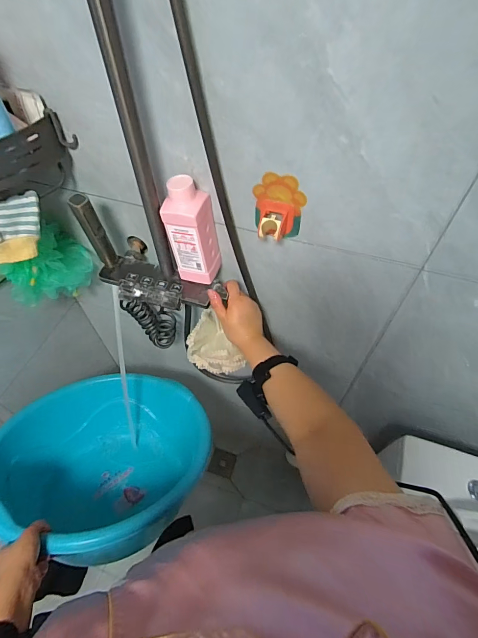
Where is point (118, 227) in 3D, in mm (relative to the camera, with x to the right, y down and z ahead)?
(-242, -183, 697)

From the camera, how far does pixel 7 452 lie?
767 mm

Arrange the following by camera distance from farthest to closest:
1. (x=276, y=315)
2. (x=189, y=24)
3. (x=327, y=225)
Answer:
(x=276, y=315) → (x=327, y=225) → (x=189, y=24)

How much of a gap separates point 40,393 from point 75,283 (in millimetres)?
353

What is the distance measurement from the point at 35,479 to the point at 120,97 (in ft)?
2.572

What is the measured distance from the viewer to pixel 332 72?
37.5cm

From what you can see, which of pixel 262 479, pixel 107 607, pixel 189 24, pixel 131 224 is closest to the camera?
pixel 107 607

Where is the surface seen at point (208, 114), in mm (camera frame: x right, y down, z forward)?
(-40, -266, 453)

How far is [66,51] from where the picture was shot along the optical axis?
45.1cm

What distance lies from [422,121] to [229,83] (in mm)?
225

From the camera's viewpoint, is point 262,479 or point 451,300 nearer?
point 451,300

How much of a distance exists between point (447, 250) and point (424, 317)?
0.517 feet

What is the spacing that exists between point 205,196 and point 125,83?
17.9 cm

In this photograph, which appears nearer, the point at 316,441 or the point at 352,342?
the point at 316,441

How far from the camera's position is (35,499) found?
29.69 inches

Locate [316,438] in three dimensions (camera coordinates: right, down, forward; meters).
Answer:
(0.099, 0.154, 0.447)

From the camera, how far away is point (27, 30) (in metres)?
0.451

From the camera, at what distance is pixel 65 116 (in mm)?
536

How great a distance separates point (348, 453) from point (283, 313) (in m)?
0.382

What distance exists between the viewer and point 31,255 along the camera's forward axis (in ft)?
1.959

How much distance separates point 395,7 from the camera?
0.318 meters

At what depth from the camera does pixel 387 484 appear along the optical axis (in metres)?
0.358
